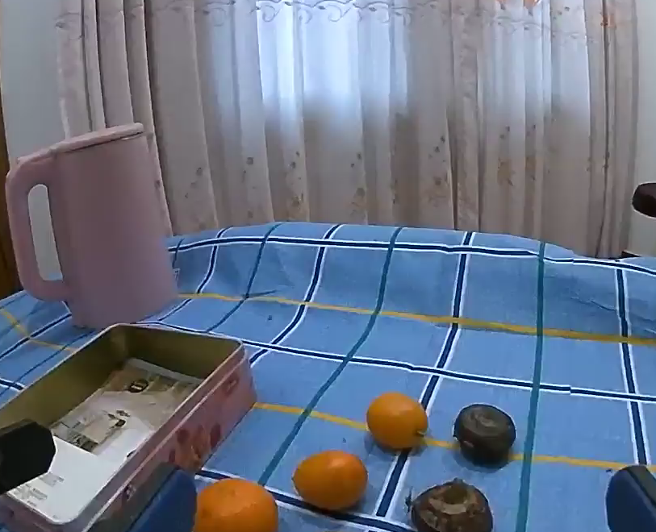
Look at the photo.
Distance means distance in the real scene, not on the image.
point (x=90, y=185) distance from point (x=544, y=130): 70.2 inches.
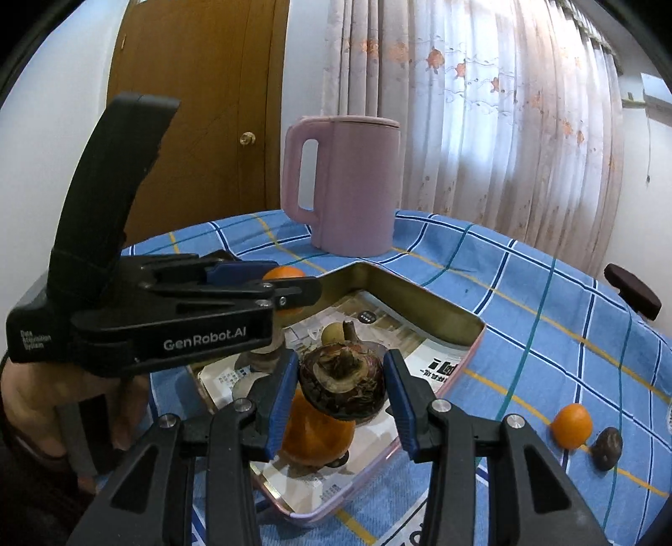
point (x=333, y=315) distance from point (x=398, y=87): 37.7 inches.
